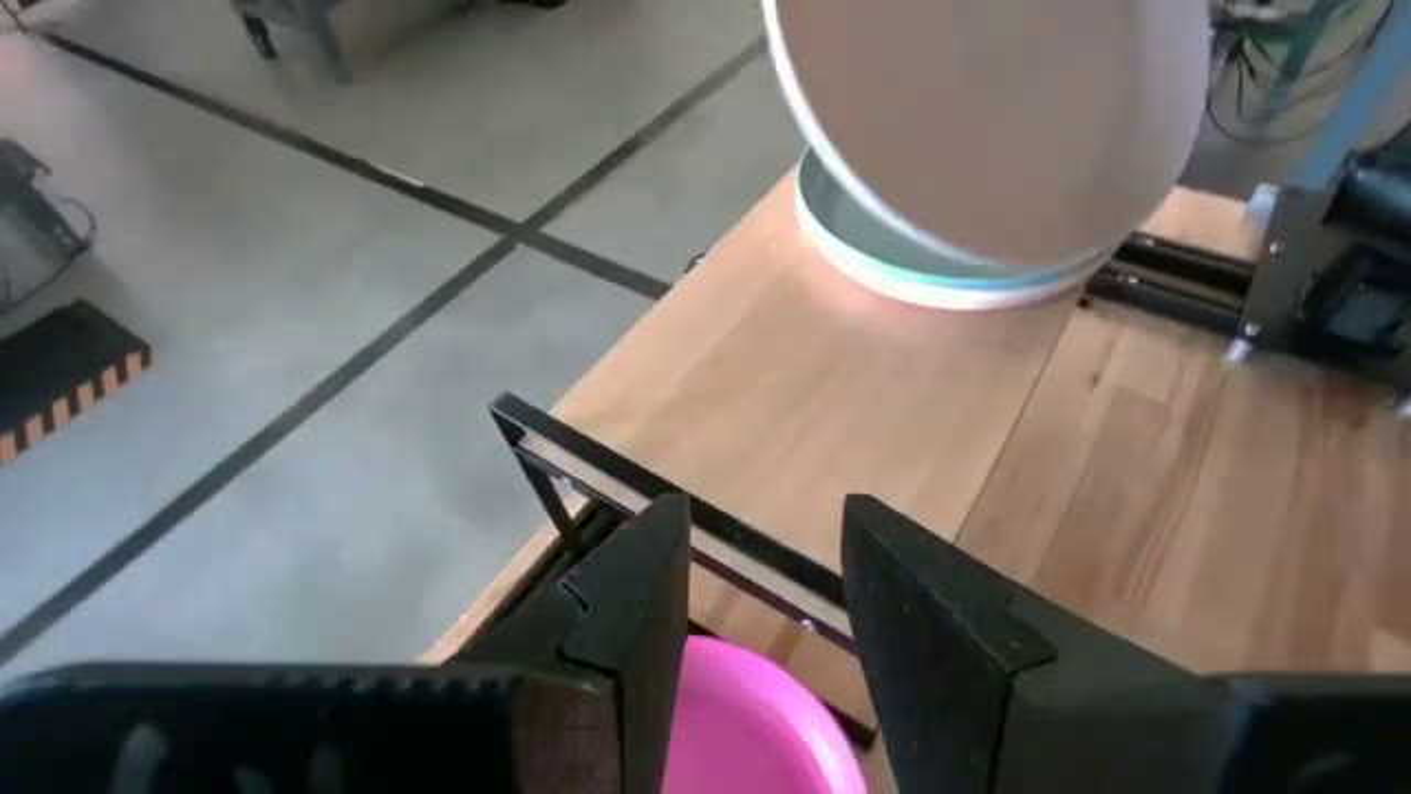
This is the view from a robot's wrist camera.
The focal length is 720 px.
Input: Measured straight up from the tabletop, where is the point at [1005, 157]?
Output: About 9.5 centimetres
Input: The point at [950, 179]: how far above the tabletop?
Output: About 9.5 centimetres
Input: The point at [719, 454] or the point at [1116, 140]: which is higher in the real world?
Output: The point at [1116, 140]
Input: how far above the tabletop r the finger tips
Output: About 17.3 centimetres
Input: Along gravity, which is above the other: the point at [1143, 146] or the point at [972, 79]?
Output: The point at [972, 79]
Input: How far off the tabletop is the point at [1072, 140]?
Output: About 9.4 centimetres
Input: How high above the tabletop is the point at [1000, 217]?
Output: About 8.4 centimetres
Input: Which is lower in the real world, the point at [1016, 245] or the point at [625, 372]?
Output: The point at [625, 372]
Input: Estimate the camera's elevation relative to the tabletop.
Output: About 27.0 centimetres
